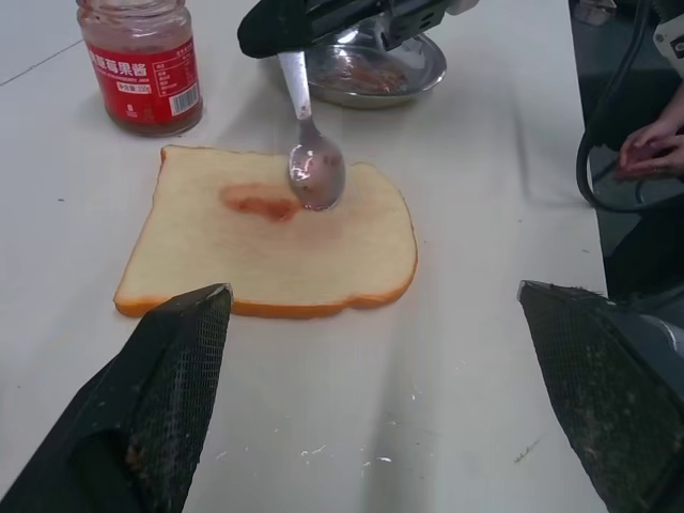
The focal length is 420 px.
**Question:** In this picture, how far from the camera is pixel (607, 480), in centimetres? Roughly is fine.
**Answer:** 7 centimetres

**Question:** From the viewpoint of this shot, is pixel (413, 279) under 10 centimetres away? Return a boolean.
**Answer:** False

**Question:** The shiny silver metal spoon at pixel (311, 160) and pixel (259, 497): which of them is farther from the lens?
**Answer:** The shiny silver metal spoon at pixel (311, 160)

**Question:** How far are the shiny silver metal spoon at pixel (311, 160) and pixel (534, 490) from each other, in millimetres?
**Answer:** 169 millimetres

